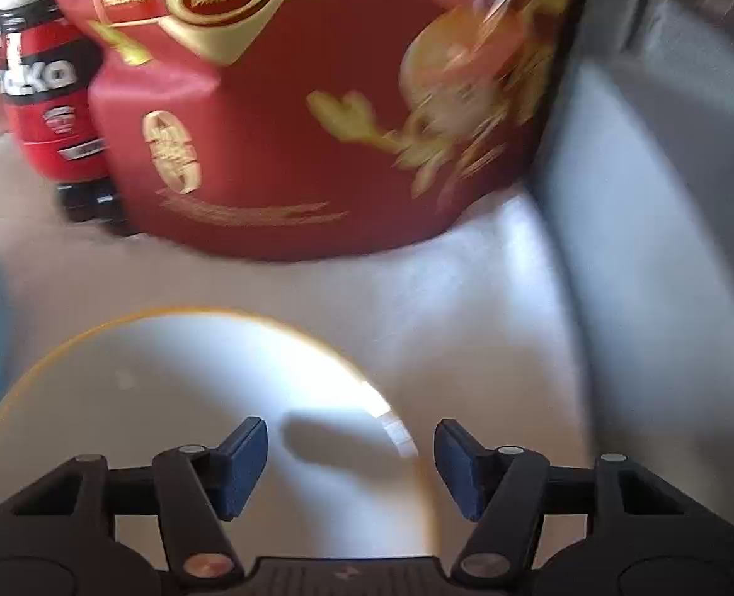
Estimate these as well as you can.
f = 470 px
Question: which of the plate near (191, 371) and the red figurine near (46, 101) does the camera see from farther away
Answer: The red figurine.

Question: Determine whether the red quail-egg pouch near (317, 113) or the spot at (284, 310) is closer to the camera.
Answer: The red quail-egg pouch near (317, 113).

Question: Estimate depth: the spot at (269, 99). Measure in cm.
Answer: 17.2 cm.

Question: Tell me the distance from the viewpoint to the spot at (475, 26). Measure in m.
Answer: 0.185 m.

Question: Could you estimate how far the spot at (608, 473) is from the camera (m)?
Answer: 0.079 m.

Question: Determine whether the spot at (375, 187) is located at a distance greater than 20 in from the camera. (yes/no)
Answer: No.

